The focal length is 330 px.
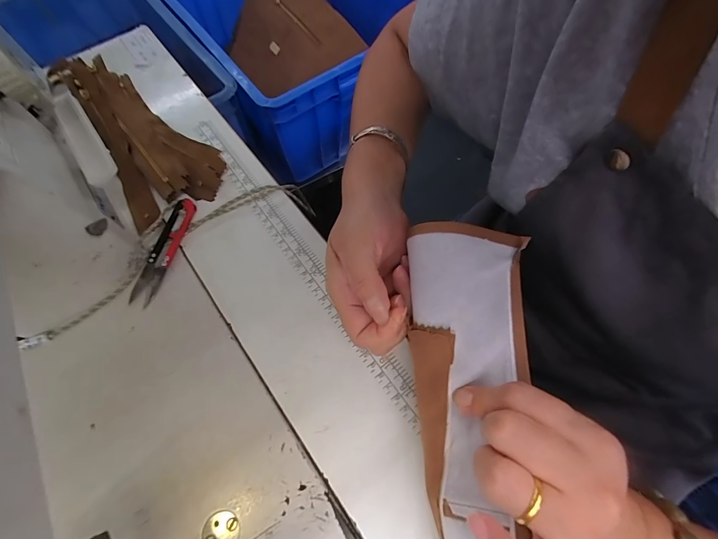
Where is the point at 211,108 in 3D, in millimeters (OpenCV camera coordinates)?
(-169, -184, 378)

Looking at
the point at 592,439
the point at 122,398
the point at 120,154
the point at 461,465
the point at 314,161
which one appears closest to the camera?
the point at 592,439

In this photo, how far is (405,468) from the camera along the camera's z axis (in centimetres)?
23.8

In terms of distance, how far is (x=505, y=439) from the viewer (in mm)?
165

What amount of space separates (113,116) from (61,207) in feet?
0.589

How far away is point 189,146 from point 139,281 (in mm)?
149

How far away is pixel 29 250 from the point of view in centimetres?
22.1

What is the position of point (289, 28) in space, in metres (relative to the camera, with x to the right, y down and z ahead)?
(-0.127, -0.439, 0.604)

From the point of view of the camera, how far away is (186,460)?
0.242m

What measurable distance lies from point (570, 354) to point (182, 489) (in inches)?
15.23

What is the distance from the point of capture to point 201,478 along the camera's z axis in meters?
0.238

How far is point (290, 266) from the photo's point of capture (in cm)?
30.3

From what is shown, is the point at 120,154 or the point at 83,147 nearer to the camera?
the point at 83,147

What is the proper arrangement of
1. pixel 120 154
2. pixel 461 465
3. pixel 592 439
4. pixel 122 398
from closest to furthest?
pixel 592 439
pixel 461 465
pixel 122 398
pixel 120 154

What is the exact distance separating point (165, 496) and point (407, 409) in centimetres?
18.3

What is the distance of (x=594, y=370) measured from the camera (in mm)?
354

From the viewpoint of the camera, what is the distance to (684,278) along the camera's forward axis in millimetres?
193

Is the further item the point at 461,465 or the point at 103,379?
the point at 103,379

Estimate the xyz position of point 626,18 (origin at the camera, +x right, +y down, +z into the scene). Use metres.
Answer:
(0.144, -0.135, 0.178)

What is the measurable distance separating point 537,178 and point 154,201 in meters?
0.346

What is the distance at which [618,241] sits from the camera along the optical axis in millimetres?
218

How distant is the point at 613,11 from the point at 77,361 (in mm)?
438

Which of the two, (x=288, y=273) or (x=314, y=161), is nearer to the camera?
(x=288, y=273)
